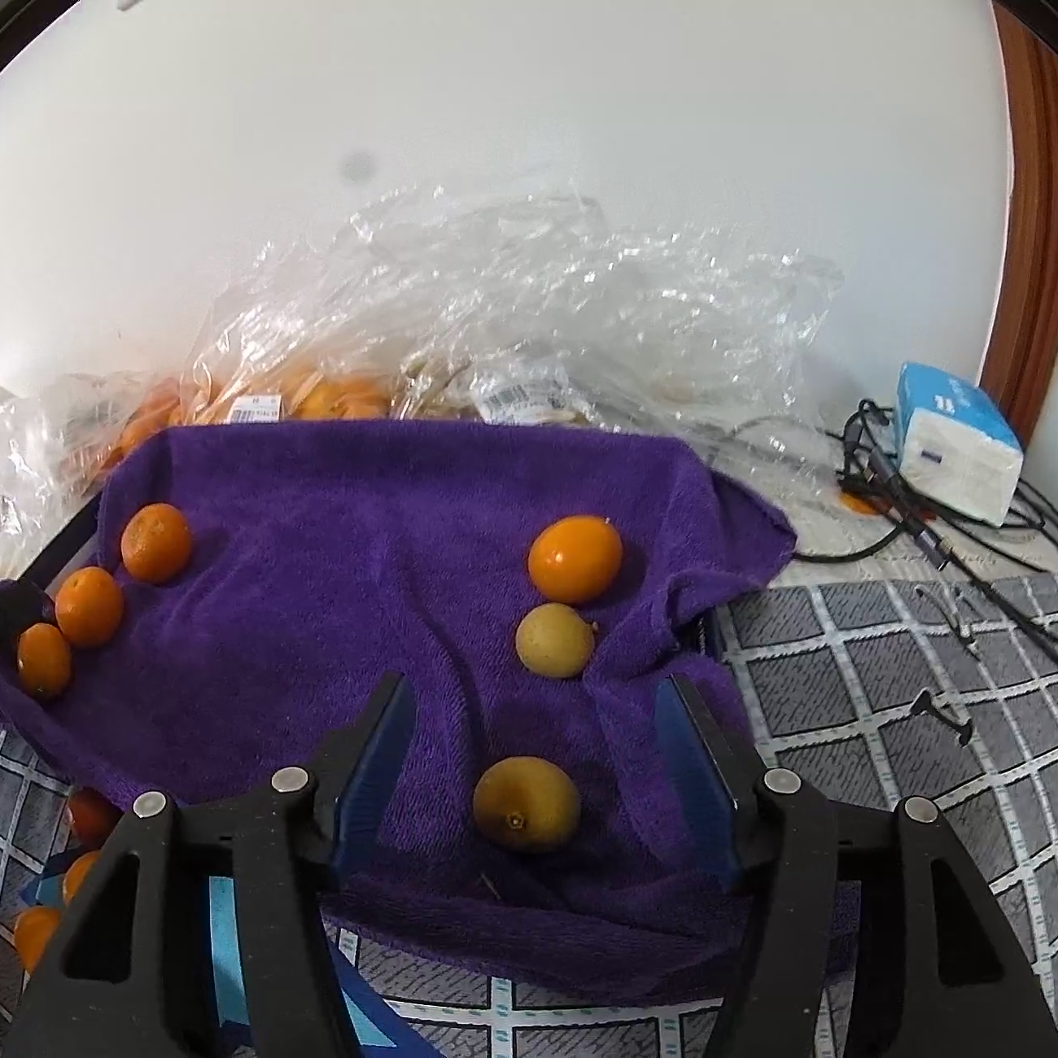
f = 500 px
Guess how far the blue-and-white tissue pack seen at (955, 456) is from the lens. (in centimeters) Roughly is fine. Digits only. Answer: 22
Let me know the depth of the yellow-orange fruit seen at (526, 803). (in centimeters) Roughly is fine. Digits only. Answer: 11
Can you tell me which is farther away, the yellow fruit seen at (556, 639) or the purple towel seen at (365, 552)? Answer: purple towel
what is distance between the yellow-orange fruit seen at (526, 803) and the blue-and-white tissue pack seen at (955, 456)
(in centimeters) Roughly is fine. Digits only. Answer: 31
